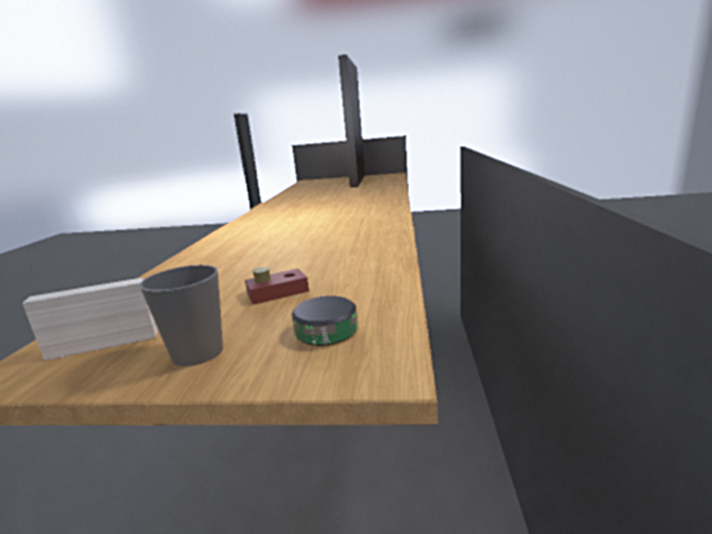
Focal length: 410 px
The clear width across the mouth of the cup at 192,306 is 8.2 cm.
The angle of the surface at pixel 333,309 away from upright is 90°.
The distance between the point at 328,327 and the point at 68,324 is 34.0 cm.
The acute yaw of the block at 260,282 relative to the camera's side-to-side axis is 24°.
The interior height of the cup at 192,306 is 9.6 cm.
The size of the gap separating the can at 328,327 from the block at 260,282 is 10.6 cm.
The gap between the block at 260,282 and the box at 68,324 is 13.9 cm.
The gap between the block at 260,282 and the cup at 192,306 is 10.8 cm.
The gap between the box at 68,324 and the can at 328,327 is 19.7 cm.
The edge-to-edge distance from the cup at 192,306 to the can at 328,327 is 8.7 cm.
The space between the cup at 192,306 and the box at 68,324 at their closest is 5.0 cm.
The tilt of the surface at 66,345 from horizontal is 90°.
